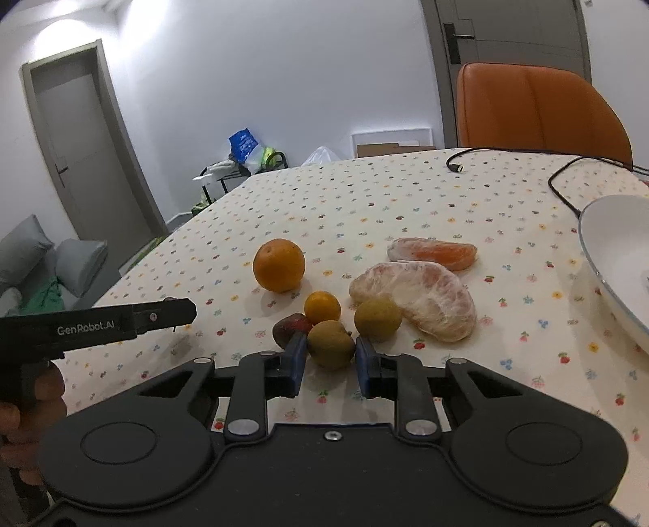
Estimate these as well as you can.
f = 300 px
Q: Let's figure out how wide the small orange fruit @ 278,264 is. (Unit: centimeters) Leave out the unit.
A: 4.0
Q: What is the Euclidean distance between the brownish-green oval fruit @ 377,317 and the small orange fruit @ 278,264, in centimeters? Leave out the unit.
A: 8.7
